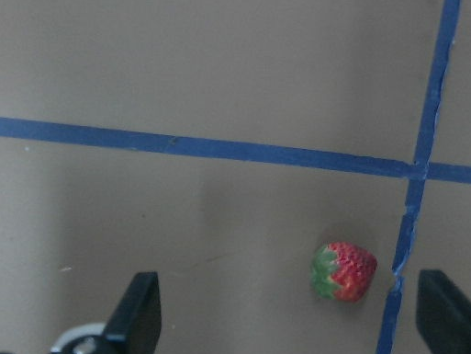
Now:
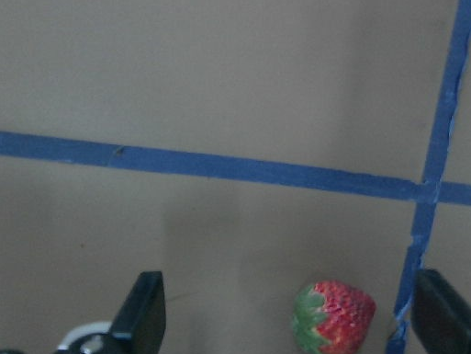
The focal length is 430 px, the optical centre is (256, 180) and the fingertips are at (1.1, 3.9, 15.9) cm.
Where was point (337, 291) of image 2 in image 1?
[347, 249]
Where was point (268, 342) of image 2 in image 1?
[291, 292]
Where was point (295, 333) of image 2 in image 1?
[313, 282]
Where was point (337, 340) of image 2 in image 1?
[347, 285]
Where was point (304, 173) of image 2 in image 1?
[319, 156]
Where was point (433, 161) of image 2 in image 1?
[422, 146]
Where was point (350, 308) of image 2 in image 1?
[357, 260]
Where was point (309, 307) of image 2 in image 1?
[325, 261]
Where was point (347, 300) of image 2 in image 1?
[354, 254]
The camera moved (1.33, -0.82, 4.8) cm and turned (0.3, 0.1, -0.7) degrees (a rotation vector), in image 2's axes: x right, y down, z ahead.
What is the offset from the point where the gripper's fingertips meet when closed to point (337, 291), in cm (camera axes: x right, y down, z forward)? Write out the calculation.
In image 1: (347, 249)
Lens distortion: small
Corrected for the turn = (347, 249) rotated by (-0.3, -0.1, 0.7) degrees = (345, 252)
Parallax in y = 252 - 291 = -39 px
Pixels from centre = 252 - 180 = 72 px
Depth = (focal length * move down - pixels from centre * move ahead) / parallax = (430 * (-0.82) - 72 * 4.8) / (-39) = (-352.6 - 345.6) / (-39) = -698.2 / (-39) = 17.9 cm
Right of the camera = (x - centre x) * depth / focal length = (337 - 256) * 17.9 / 430 = 3.4 cm
Down from the camera = (y - centre y) * depth / focal length = (291 - 180) * 17.9 / 430 = 4.6 cm
From the fingertips = (right, down, depth) - fingertips = (3.4, 4.6, 17.9) - (1.1, 3.9, 15.9) = (2.3, 0.7, 2.0) cm
Between the fingers? no
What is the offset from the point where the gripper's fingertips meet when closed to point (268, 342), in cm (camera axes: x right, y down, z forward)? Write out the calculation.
In image 1: (291, 292)
Lens distortion: small
Corrected for the turn = (291, 292) rotated by (-0.3, -0.1, 0.7) degrees = (289, 295)
Parallax in y = 295 - 342 = -47 px
Pixels from centre = 295 - 180 = 115 px
Depth = (focal length * move down - pixels from centre * move ahead) / parallax = (430 * (-0.82) - 115 * 4.8) / (-47) = (-352.6 - 552) / (-47) = -904.6 / (-47) = 19.2 cm
Right of the camera = (x - centre x) * depth / focal length = (268 - 256) * 19.2 / 430 = 0.5 cm
Down from the camera = (y - centre y) * depth / focal length = (342 - 180) * 19.2 / 430 = 7.2 cm
From the fingertips = (right, down, depth) - fingertips = (0.5, 7.2, 19.2) - (1.1, 3.9, 15.9) = (-0.6, 3.3, 3.3) cm
Between the fingers? no
